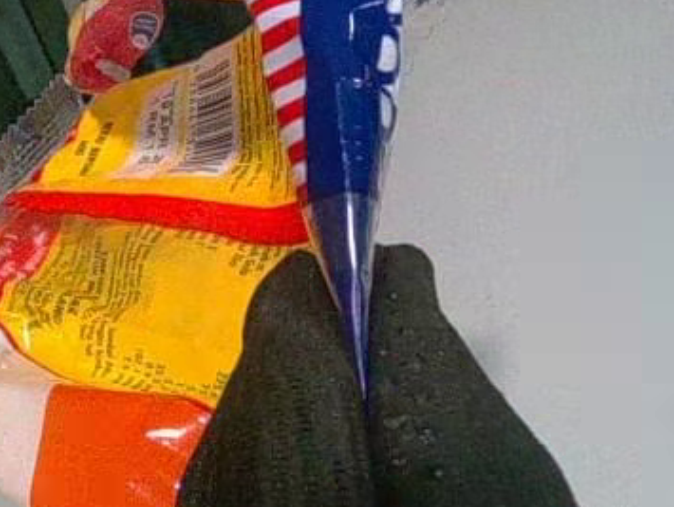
Input: The spot at pixel [61, 452] vs the spot at pixel [445, 490]: is the first one farther from the camera? True or false?
Output: true
Input: Tell me the distance between the camera and the spot at pixel [422, 462].
Output: about 2.5 inches
Input: How far back from the lens is the spot at pixel [257, 481]?
Output: about 2.4 inches
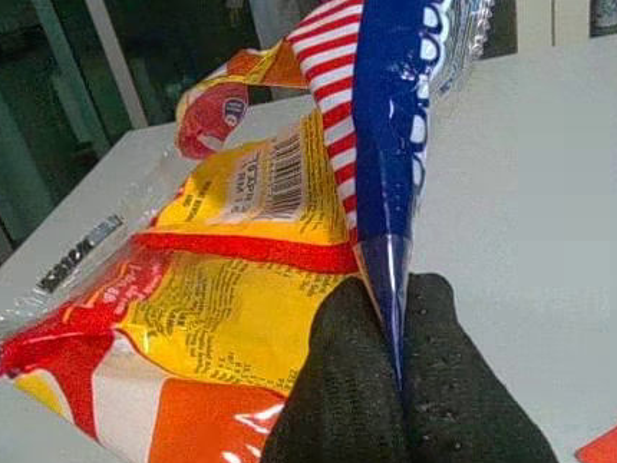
Input: The spot at pixel [290, 148] vs the spot at pixel [594, 371]: is the first one farther from the camera? True or false?
Output: false
Input: Tell me the distance between the camera and the spot at pixel [182, 339].
Output: about 5.5 inches
Input: How far back from the lens is the spot at pixel [396, 425]?
Output: about 2.5 inches
